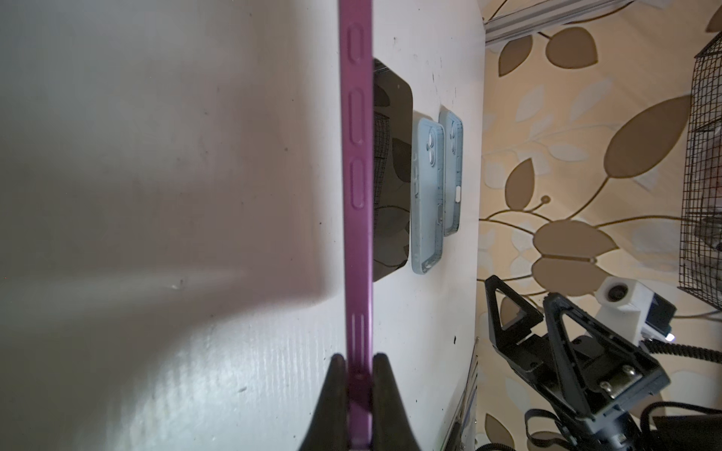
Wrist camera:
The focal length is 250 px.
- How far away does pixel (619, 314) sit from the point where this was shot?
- About 247 millimetres.
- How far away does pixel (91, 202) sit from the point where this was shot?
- About 70 millimetres.
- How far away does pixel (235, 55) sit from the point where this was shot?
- About 100 millimetres.
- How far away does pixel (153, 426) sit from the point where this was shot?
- About 84 millimetres.
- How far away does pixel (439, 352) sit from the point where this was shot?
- About 353 millimetres.
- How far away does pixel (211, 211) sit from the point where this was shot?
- About 96 millimetres.
